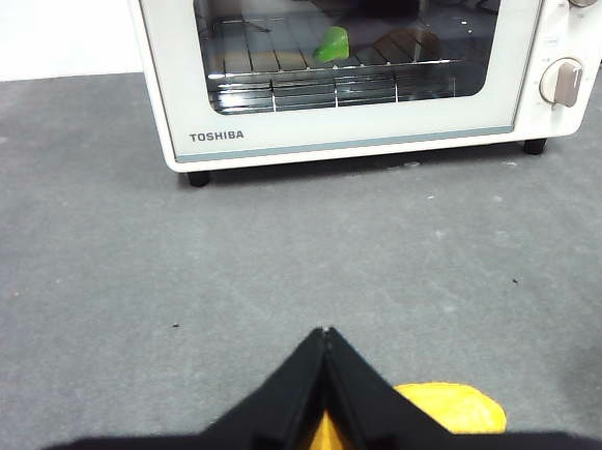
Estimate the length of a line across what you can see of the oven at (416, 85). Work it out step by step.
True span ≈ 35.9 cm
Edges: (147, 85), (592, 85)
Span in pixels = 592 - 147 = 445 px
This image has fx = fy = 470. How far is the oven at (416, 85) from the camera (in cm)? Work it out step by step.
Distance from the camera = focal length * true span / span in pixels = 470 * 35.9 / 445 = 37.9 cm
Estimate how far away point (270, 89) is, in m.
0.361
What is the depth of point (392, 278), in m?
0.319
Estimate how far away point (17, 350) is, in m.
0.276
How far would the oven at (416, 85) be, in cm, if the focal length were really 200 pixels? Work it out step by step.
Distance from the camera = focal length * true span / span in pixels = 200 * 35.9 / 445 = 16.1 cm
